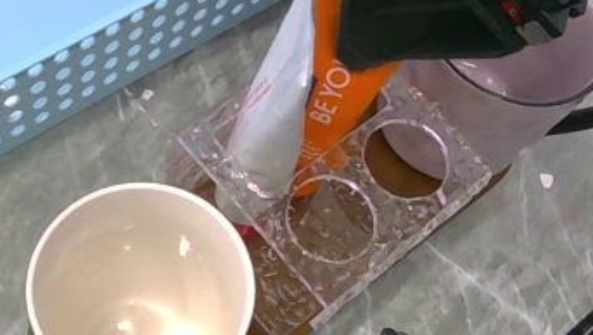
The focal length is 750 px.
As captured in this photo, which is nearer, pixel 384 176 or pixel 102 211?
pixel 102 211

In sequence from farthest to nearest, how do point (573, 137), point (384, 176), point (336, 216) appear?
point (573, 137), point (384, 176), point (336, 216)

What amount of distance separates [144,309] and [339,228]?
0.339 feet

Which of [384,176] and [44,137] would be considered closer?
[384,176]

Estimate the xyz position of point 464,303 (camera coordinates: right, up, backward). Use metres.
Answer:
(0.092, -0.076, -0.425)

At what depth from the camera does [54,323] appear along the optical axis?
0.267 m

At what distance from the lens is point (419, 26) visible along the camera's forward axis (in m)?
0.263

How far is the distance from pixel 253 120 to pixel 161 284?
0.089 metres

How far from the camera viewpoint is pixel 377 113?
34.5cm

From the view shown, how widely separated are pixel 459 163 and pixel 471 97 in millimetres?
35

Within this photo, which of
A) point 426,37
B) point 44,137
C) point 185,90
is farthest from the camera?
point 185,90

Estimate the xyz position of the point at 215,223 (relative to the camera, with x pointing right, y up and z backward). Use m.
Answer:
(-0.030, -0.021, -0.275)

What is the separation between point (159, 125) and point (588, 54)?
223 mm

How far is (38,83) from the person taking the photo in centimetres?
36.3

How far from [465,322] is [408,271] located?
4.1 centimetres

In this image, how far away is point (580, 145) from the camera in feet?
1.615

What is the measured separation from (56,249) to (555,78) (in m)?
0.250

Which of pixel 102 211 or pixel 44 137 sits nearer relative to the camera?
pixel 102 211

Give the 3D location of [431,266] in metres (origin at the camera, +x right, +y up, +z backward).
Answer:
(0.075, -0.057, -0.431)

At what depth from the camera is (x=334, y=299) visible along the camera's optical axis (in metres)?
0.295

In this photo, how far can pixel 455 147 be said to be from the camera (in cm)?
33.8

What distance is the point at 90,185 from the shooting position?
16.01 inches

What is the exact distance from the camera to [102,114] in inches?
16.85
